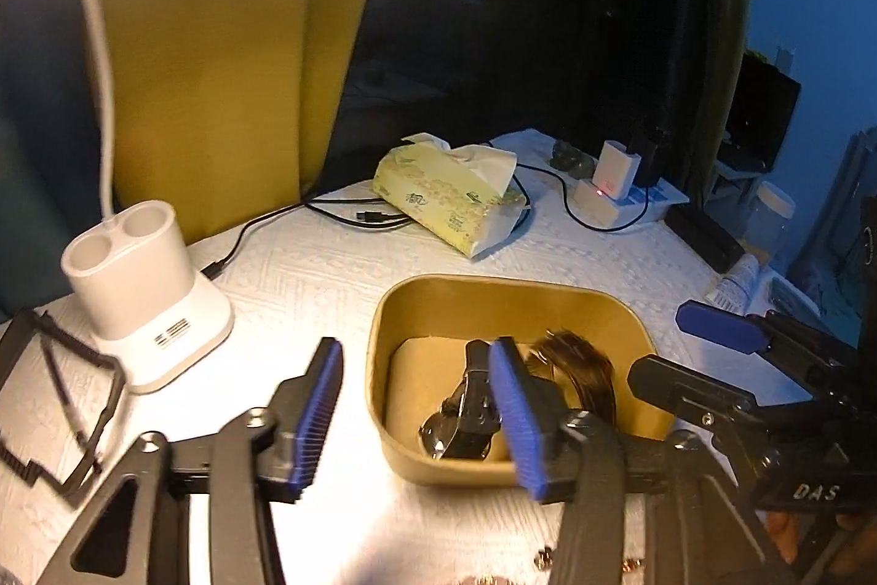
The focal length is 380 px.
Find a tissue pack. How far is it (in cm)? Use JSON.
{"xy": [452, 201], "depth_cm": 30.4}
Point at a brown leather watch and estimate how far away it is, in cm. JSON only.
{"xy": [582, 367], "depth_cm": 16.7}
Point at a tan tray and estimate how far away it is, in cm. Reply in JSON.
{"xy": [551, 291], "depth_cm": 22.4}
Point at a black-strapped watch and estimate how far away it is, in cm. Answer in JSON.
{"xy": [465, 422], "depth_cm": 13.6}
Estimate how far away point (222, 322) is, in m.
0.225
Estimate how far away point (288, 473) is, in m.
0.065
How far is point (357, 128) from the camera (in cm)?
42.4
